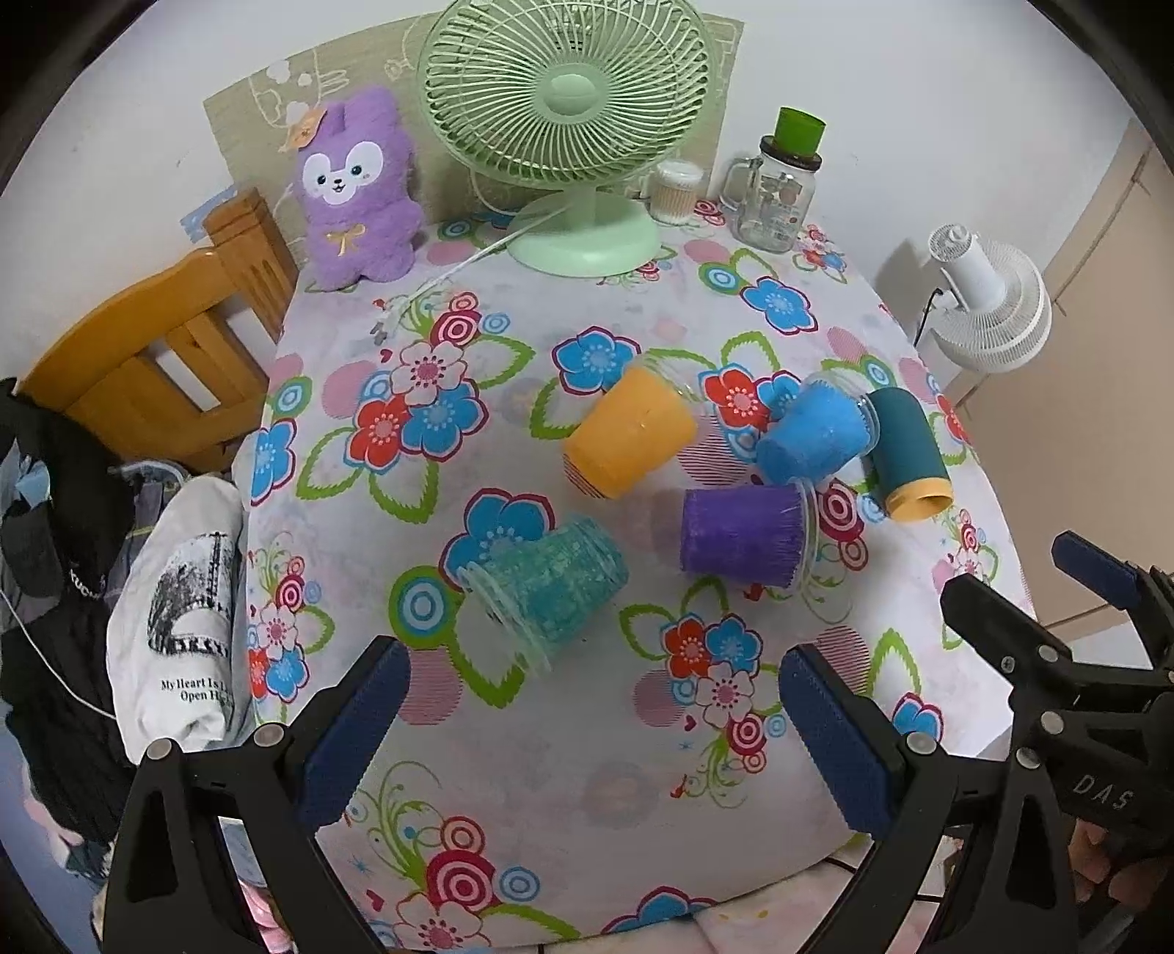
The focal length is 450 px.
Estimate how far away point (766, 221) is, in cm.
42.2
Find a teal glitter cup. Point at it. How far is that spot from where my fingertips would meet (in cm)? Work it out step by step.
Where the fingertips would meet: at (590, 629), depth ≈ 13.1 cm
Teal glitter cup: at (544, 588), depth ≈ 23.5 cm
Forward = object depth − fingertip depth = 23.5 − 13.1 = 10.4 cm
Right of the fingertips ≈ -2.5 cm
Down from the fingertips ≈ 0.5 cm
Total distance = √(forward² + right² + down²) = √(10.4² + (-2.5)² + 0.5²) = 10.7 cm
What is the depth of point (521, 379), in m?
0.367
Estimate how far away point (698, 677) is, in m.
0.280
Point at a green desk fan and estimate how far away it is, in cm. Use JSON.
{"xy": [527, 127], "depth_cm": 23.5}
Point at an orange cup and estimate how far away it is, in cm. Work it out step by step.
Pixel: (646, 419)
Edge pixels: (599, 399), (668, 461)
Span in the image = √((668 − 599)² + (461 − 399)²) = 93 px
Physical span ≈ 6.2 cm
Distance from the camera = focal length × physical span ÷ span in the image = 450 × 6.2 ÷ 93 = 30.0 cm
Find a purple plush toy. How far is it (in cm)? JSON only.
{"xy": [365, 220], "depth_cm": 34.5}
